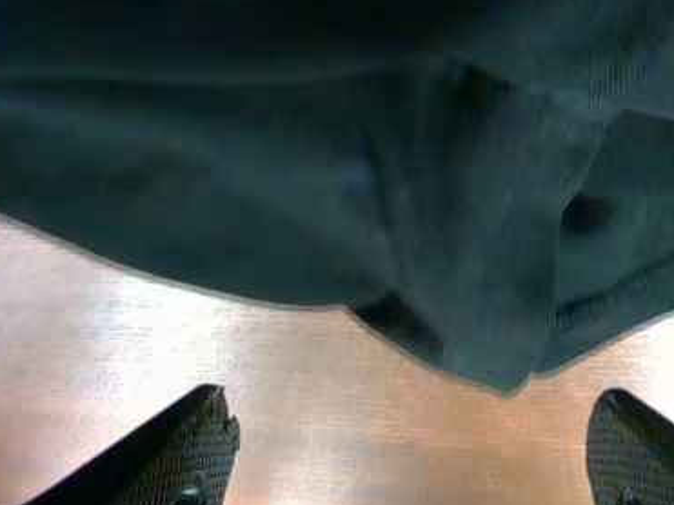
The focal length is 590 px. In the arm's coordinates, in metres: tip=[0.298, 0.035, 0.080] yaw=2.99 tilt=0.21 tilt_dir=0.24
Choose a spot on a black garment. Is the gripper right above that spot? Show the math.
Black garment: at (493, 109)
Where the gripper would land: (458, 217)
Error right in the image ≈ 0.007 m
Error up in the image ≈ 0.028 m
Image right, in the arm's axes = (cos(yaw), sin(yaw)) = (cos(2.99), sin(2.99)) = (-0.989, 0.151)
Image up, in the arm's axes = (-sin(yaw), cos(yaw)) = (-0.151, -0.989)
Move = error right × image right + error up × image up = 0.007 × (-0.989, 0.151) + 0.028 × (-0.151, -0.989) = (-0.011, -0.027) m
Target = tip + move = (0.298, 0.035) + (-0.011, -0.027) = (0.287, 0.008) m
Distance to move = √((-0.011)² + (-0.027)²) = 0.029 m
Lined up (within 0.02 m)? 0.029 ≥ 0.02, so no
